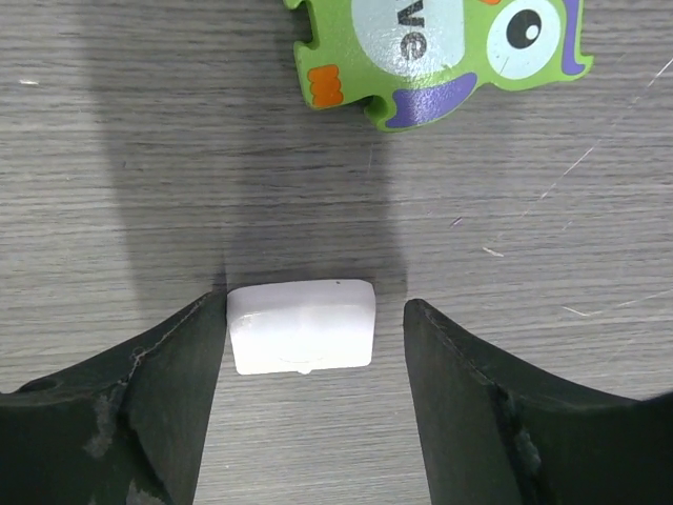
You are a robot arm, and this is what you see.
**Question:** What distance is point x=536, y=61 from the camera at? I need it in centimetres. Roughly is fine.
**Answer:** 11 cm

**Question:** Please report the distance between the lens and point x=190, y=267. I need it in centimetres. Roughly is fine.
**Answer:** 14 cm

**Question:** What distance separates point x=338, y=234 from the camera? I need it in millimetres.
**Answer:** 146 mm

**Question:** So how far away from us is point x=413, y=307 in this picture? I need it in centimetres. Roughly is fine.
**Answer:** 14 cm

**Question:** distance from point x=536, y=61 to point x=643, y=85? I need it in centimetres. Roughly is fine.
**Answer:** 5 cm

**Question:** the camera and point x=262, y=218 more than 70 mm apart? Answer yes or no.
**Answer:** yes

